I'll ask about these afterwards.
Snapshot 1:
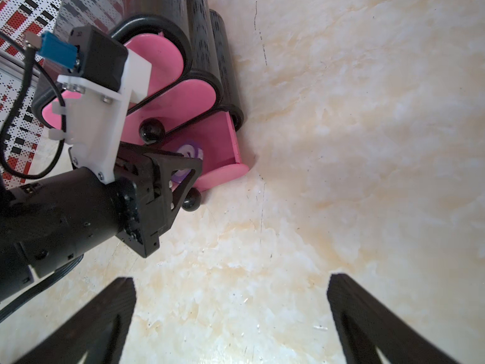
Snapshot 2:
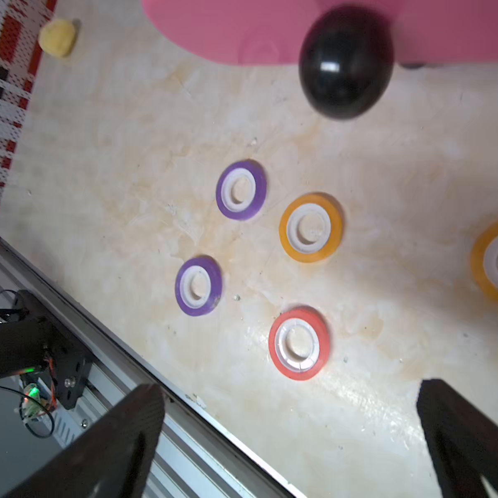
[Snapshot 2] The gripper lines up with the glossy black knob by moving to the right.
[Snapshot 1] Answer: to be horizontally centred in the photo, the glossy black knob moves right.
